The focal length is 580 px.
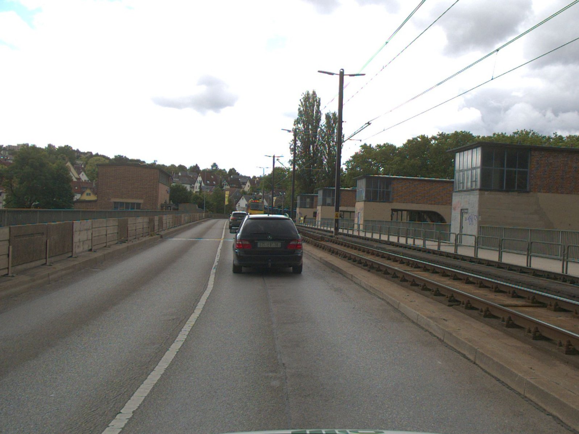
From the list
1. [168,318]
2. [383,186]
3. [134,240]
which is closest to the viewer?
[168,318]

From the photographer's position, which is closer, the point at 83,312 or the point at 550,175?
the point at 83,312

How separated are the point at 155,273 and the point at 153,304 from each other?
4455 millimetres

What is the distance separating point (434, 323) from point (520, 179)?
27334 mm

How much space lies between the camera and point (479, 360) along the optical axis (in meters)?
6.07

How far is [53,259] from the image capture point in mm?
13750

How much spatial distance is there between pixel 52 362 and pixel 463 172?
30945 millimetres

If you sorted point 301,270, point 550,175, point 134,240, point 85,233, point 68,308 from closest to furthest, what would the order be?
1. point 68,308
2. point 301,270
3. point 85,233
4. point 134,240
5. point 550,175

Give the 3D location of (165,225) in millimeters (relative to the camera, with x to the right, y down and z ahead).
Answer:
(-7901, 509, 37509)

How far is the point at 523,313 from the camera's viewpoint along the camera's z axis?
29.3 feet

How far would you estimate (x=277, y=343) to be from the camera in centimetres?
705

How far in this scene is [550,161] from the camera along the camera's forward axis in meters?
31.8

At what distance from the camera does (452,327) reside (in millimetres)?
7278

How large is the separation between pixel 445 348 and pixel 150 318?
14.0ft

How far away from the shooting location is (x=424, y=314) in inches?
327

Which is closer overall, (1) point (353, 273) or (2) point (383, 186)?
(1) point (353, 273)

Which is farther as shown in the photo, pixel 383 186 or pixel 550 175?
pixel 383 186

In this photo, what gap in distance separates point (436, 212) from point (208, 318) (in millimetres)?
55009

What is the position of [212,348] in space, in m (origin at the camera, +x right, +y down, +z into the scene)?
(-0.88, 1.44, 6.78)

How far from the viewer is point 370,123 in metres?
35.1

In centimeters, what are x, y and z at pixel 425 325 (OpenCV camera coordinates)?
(188, 144, 807)

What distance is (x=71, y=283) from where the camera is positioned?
12067mm

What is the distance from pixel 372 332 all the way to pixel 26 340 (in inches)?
169
